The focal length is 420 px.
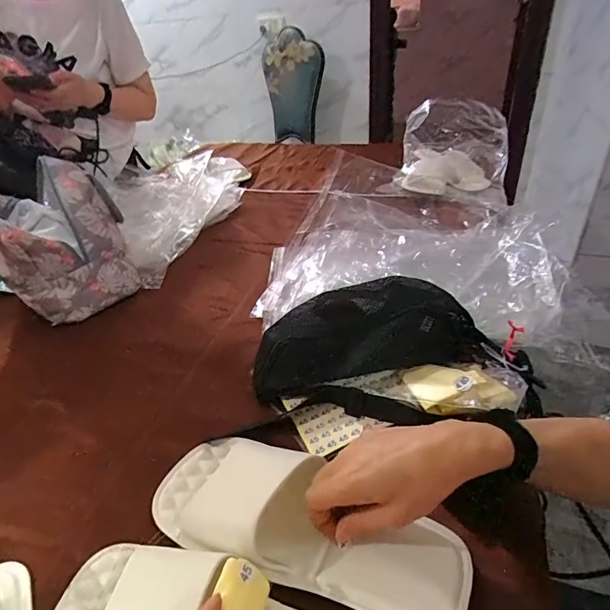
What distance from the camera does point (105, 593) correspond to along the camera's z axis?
0.332m

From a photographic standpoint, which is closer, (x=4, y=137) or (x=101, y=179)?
(x=4, y=137)

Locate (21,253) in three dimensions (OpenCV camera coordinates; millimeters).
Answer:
(-393, -71, 585)

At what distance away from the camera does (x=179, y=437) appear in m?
0.466

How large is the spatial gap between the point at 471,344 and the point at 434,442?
0.765 ft

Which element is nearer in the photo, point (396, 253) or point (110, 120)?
point (396, 253)

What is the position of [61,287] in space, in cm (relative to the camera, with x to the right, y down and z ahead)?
(-36.1, -2.6, 62.6)

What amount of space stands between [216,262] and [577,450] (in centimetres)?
61.9

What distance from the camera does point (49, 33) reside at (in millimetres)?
919

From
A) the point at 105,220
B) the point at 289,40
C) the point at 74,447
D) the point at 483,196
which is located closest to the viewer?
the point at 74,447

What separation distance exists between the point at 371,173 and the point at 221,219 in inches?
16.49

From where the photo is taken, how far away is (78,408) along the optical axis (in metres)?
0.512

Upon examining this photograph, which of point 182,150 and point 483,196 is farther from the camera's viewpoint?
point 182,150

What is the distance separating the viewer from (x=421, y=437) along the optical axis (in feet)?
1.067

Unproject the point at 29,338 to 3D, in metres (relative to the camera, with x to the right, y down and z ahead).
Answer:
(-0.411, 0.051, 0.629)

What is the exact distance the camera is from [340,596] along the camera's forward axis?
31.6 centimetres

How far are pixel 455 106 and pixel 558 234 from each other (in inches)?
36.02

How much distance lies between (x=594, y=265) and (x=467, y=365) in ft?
4.259

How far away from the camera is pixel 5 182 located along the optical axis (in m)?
1.038

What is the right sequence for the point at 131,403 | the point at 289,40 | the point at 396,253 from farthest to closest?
the point at 289,40 → the point at 396,253 → the point at 131,403

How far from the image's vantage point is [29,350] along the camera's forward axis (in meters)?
0.607

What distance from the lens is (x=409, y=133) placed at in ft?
3.698

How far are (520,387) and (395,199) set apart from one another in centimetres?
61.7
